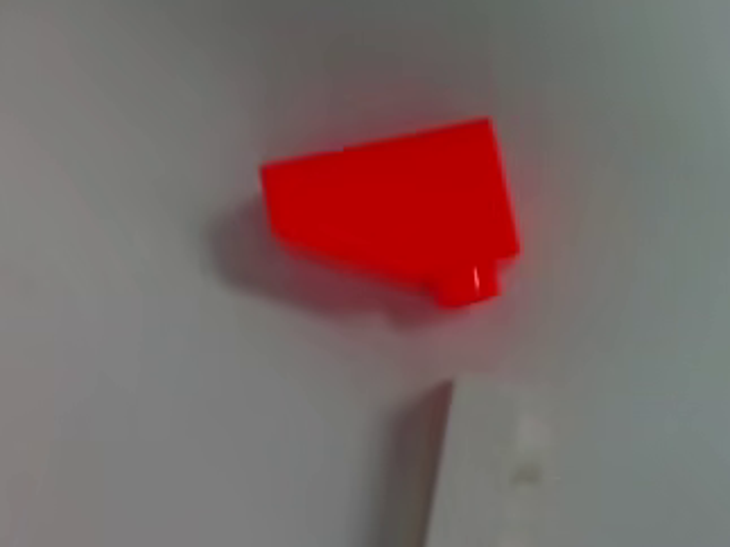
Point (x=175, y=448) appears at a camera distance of 19.2 centimetres.
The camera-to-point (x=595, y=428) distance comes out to 19.1 centimetres.
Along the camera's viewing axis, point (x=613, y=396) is 19.1 centimetres out.
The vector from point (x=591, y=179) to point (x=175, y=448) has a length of 6.9 centimetres.
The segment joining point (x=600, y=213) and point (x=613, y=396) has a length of 2.6 centimetres.
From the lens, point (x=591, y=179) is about 19.5 centimetres away.
